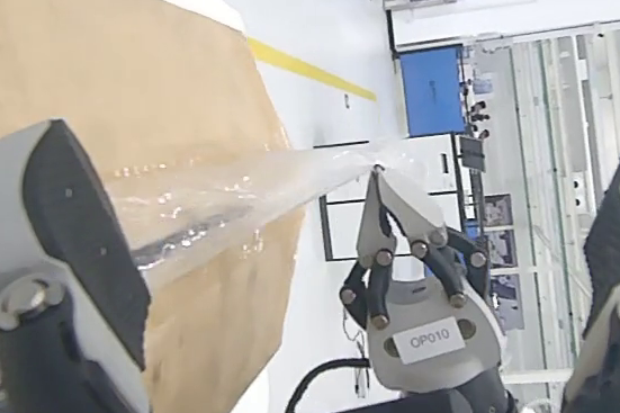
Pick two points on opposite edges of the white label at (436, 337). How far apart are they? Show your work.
Physical size: about 3.5 cm
Endpoints: (397, 350), (459, 331)
Size in the image = sqrt((459 - 397)^2 + (350 - 331)^2) = 65 px
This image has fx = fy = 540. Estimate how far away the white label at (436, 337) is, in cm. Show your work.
Depth = focal length * physical size / size in the image = 540 * 3.5 / 65 = 29.1 cm
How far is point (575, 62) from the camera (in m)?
7.197
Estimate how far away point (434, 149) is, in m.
3.257
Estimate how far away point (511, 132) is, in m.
7.432
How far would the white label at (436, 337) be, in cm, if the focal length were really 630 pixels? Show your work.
Depth = focal length * physical size / size in the image = 630 * 3.5 / 65 = 33.9 cm
